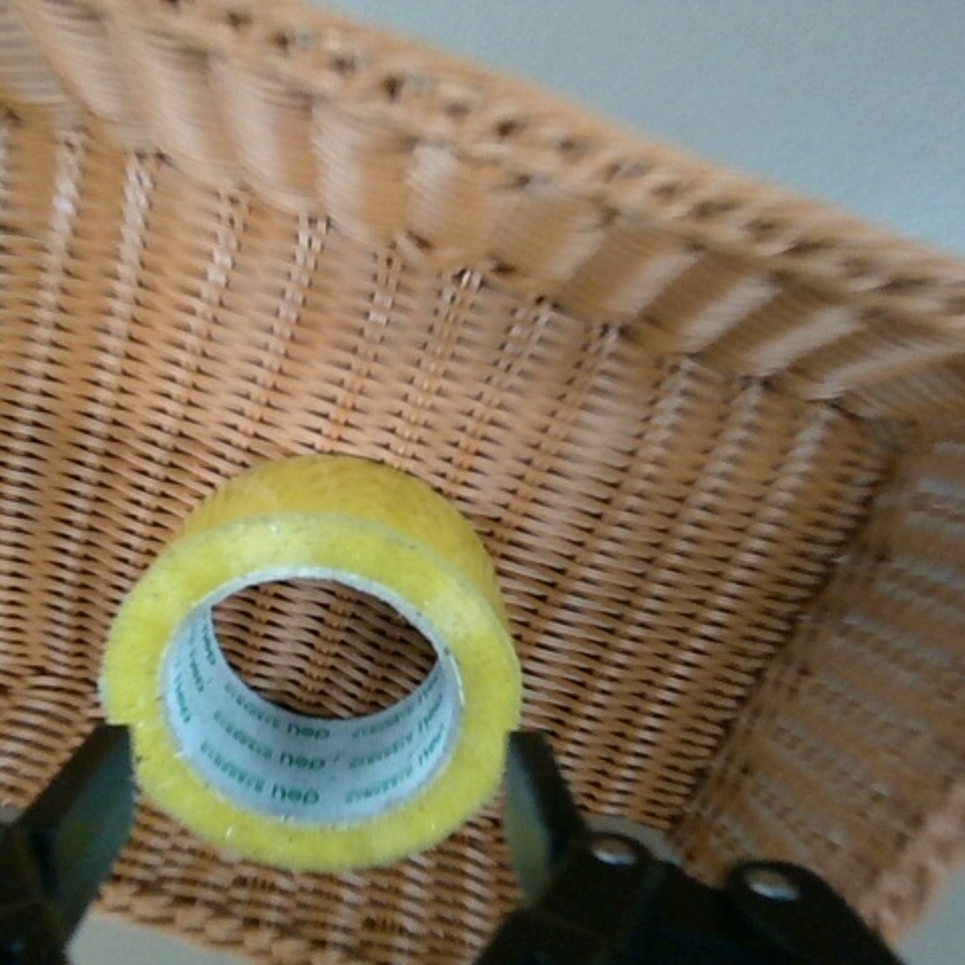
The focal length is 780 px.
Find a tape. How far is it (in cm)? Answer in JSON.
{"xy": [288, 789], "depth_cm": 22.1}
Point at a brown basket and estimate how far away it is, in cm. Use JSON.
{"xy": [69, 260], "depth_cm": 22.3}
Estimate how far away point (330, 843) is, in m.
0.204
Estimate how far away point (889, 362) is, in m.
0.186
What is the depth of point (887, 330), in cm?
17.2
